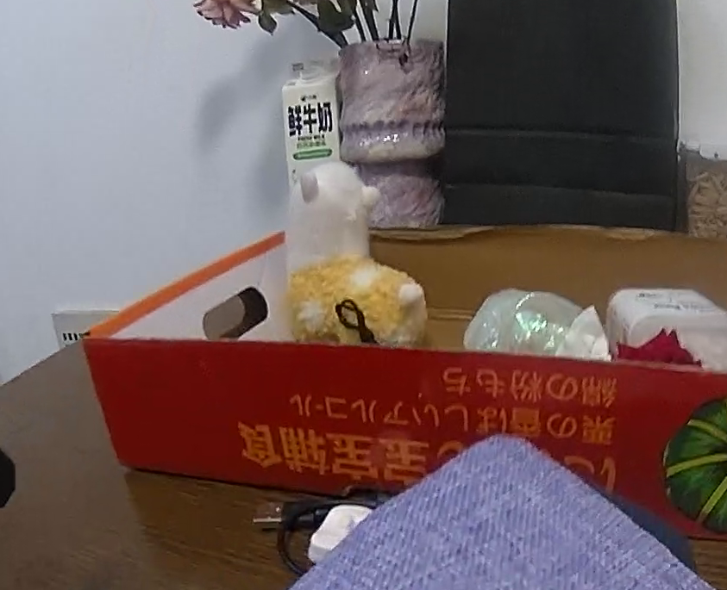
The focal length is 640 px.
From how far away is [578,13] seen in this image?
61.1cm

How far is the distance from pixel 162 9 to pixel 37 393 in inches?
31.39

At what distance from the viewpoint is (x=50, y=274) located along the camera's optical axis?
133.5 cm

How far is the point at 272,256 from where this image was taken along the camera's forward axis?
44.5 centimetres

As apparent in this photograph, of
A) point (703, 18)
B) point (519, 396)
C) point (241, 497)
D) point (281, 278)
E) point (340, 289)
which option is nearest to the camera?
point (519, 396)

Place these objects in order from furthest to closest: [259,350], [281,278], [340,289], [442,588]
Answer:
1. [281,278]
2. [340,289]
3. [259,350]
4. [442,588]

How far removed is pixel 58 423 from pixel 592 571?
0.356 metres

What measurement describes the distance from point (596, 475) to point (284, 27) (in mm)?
862

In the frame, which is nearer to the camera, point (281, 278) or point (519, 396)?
point (519, 396)

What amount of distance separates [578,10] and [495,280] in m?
0.366

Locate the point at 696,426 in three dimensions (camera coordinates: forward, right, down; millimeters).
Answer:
(188, 109, 41)

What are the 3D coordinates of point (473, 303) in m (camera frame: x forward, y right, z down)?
(0.450, 0.077, 0.006)

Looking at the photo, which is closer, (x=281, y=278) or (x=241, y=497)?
(x=241, y=497)

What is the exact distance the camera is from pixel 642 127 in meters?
0.604

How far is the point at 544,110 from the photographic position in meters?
0.654

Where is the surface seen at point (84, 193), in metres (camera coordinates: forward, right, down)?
(1.205, -0.564, -0.229)

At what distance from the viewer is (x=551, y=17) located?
0.627 m

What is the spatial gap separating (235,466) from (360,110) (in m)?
0.558

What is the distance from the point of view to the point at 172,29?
0.997 metres

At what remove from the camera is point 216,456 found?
0.277m

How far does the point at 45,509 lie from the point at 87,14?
1101mm

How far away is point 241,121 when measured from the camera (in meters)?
0.981

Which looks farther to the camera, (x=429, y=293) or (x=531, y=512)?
(x=429, y=293)
